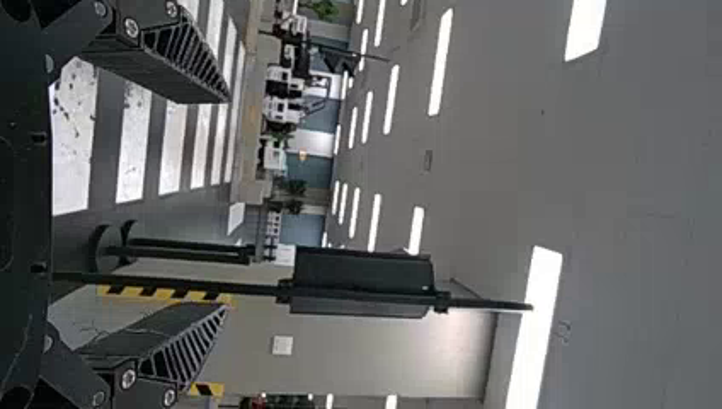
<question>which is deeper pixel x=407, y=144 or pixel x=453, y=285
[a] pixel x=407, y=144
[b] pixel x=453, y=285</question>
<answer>a</answer>
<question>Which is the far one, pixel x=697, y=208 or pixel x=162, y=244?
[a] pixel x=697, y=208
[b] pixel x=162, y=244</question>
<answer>b</answer>
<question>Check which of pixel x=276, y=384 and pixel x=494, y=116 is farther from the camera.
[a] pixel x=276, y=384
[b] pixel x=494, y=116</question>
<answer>b</answer>
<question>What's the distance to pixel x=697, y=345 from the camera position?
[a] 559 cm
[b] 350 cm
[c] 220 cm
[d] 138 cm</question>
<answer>d</answer>
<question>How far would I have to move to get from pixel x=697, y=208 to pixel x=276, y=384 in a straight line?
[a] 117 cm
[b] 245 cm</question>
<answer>b</answer>
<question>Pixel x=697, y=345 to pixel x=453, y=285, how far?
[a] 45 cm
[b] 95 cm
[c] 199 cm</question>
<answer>c</answer>
